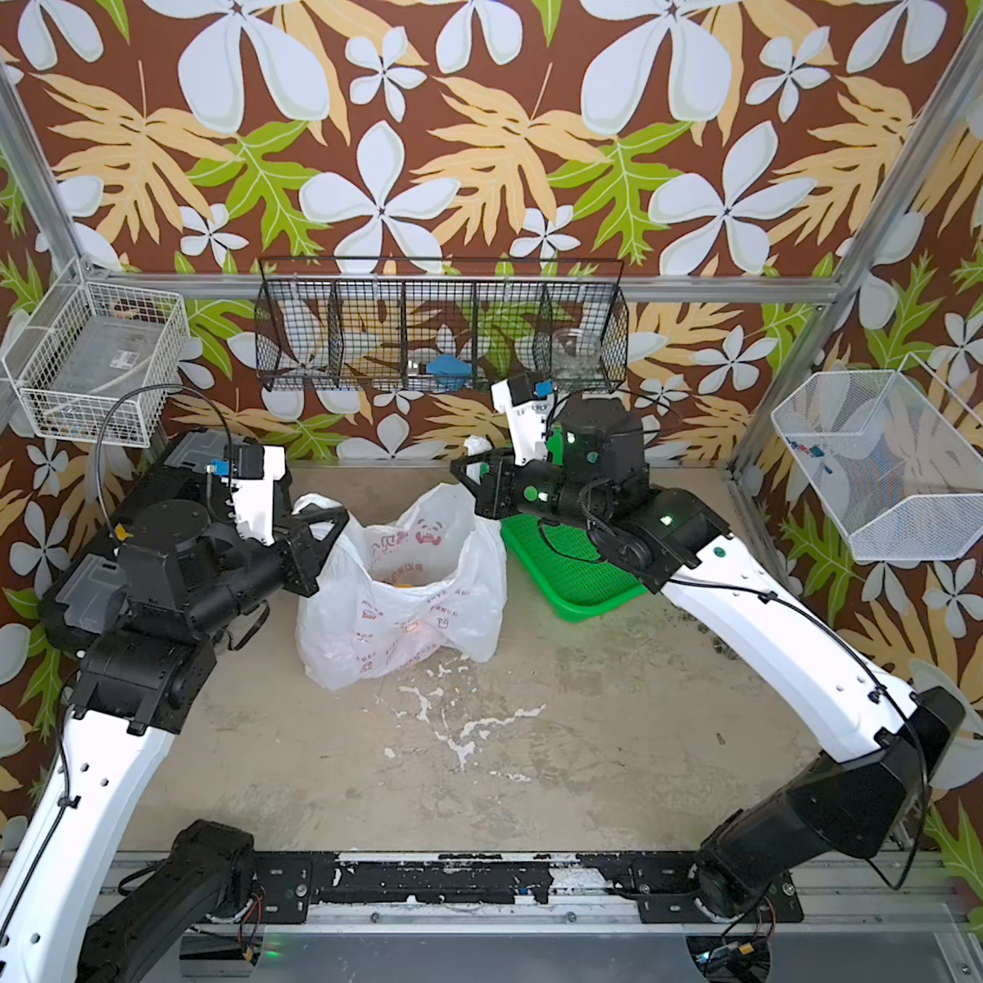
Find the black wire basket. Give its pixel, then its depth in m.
(379, 325), 0.998 m
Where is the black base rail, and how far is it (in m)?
(664, 890), 0.753 m
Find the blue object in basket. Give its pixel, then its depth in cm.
(450, 373), 95.9 cm
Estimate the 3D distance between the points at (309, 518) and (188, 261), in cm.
59.8
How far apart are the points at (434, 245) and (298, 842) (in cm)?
87.4
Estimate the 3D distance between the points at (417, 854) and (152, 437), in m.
0.670
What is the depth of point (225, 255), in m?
0.931
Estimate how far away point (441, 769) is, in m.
0.857
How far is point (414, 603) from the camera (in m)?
0.692
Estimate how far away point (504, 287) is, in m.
0.934
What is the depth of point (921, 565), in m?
0.802
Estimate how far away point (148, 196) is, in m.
0.859
